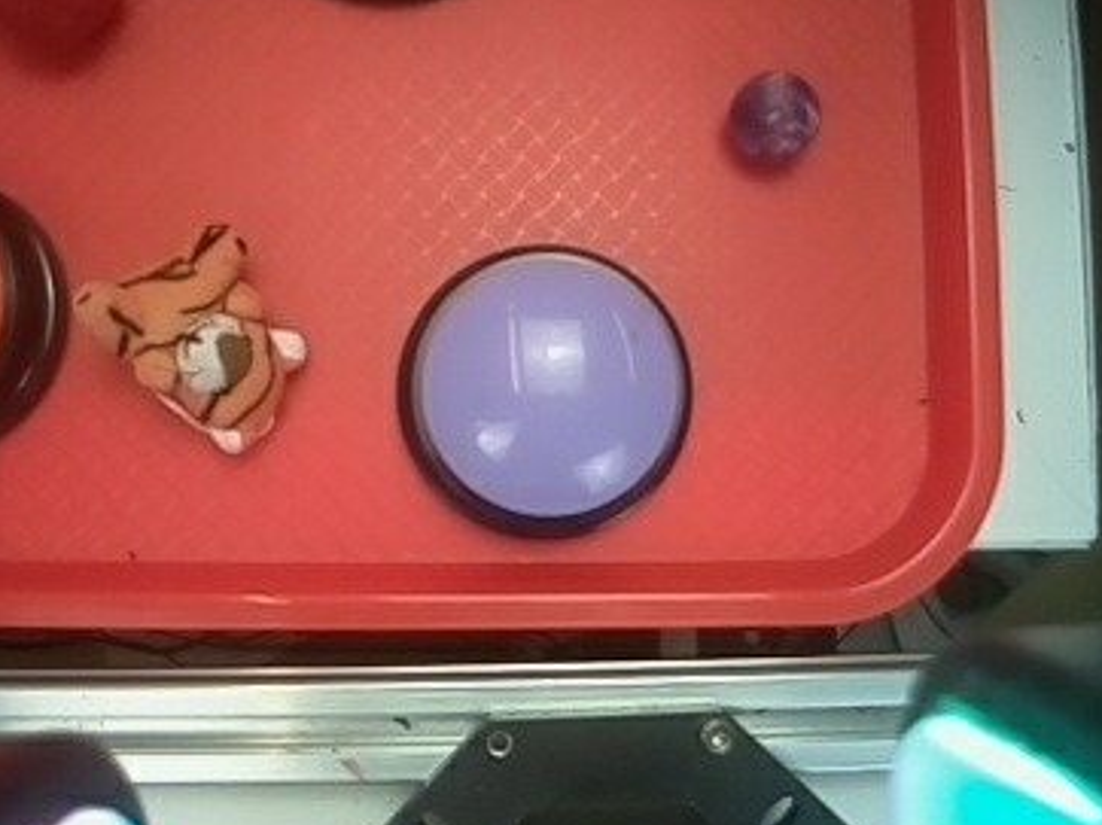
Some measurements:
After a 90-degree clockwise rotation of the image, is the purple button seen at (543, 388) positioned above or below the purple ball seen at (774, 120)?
above
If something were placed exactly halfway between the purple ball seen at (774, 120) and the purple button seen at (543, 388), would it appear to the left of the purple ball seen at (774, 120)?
yes
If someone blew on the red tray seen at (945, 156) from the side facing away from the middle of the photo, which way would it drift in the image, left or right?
left
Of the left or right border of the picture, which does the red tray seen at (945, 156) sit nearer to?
right
